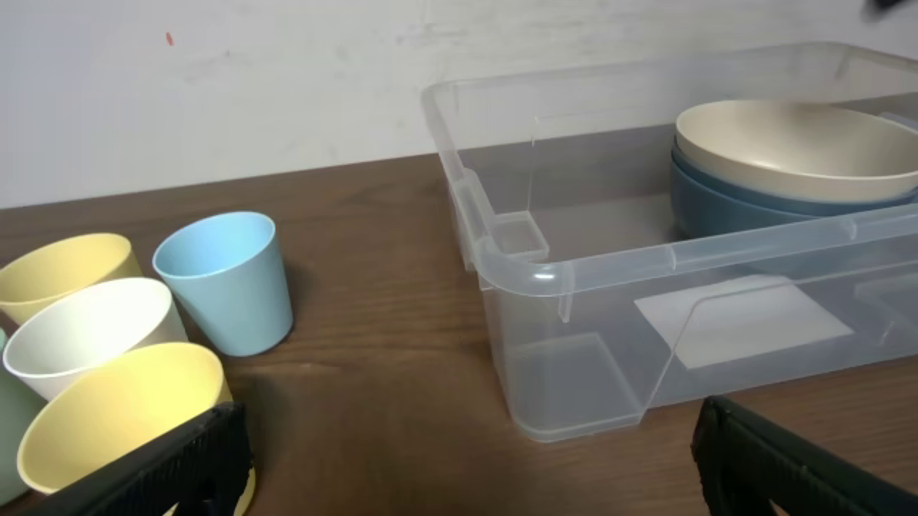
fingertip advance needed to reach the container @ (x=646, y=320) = 10.6 centimetres
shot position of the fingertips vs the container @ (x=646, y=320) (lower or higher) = lower
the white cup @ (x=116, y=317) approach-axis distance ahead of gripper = 16.7 centimetres
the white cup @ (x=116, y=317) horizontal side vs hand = left
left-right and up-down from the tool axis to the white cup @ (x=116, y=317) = left 21.1 centimetres, then down 8.4 centimetres
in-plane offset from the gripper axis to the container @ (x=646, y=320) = right 8.4 centimetres, then down 4.5 centimetres
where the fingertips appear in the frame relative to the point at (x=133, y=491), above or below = above
